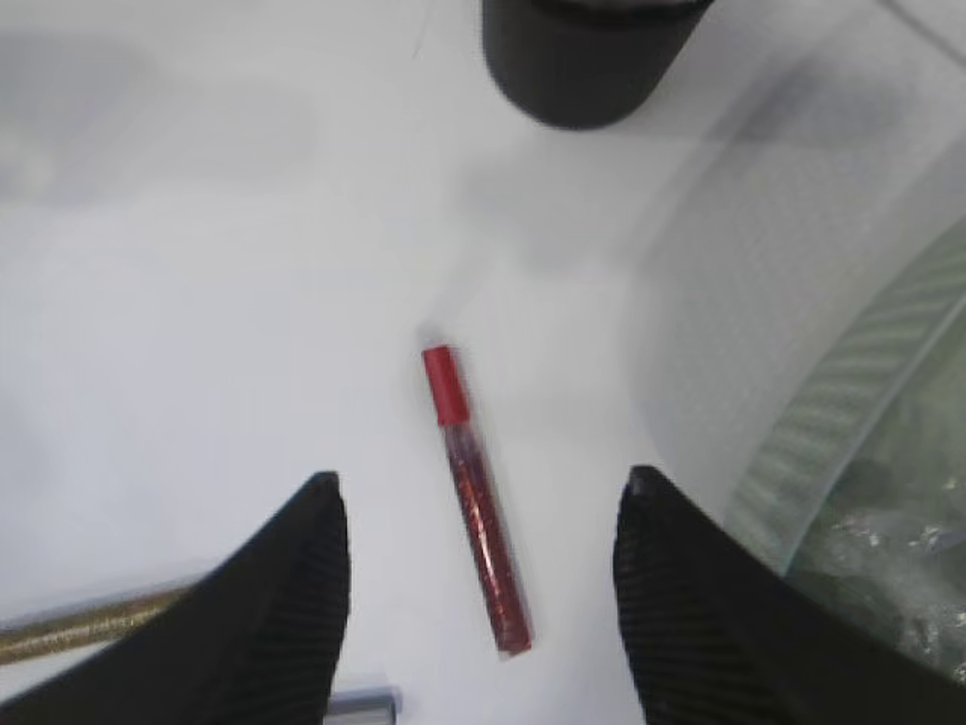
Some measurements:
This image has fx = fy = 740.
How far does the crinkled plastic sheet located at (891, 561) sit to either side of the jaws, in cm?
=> Should be 15.1 cm right.
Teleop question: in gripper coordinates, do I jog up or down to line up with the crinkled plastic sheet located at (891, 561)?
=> In the tool frame, pointing straight at the crinkled plastic sheet located at (891, 561) requires the gripper to move down.
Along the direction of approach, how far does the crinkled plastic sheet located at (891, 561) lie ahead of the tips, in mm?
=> The crinkled plastic sheet located at (891, 561) is 109 mm ahead.
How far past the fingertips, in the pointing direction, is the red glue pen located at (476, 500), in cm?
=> Roughly 14.6 cm.
